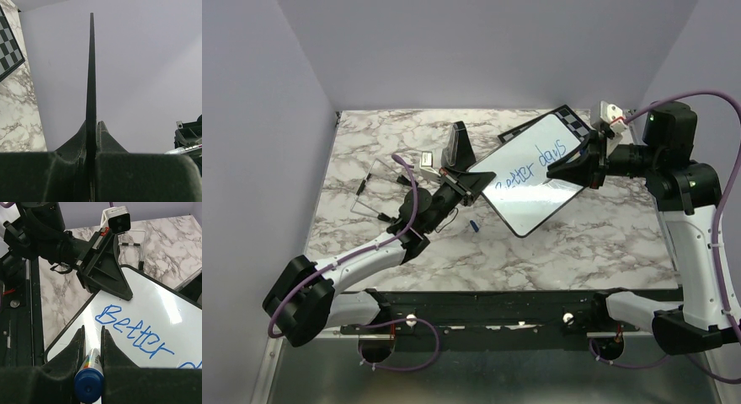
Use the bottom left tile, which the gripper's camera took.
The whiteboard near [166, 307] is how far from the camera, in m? About 0.293 m from the camera.
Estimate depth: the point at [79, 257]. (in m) That's 0.313 m.
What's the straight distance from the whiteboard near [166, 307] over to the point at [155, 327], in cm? Around 3.6 cm, point to point.
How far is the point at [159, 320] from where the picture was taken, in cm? Estimated at 28.7 cm.
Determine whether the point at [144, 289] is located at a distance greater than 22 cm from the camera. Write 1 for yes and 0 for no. 1
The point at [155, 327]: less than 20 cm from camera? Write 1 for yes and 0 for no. 0
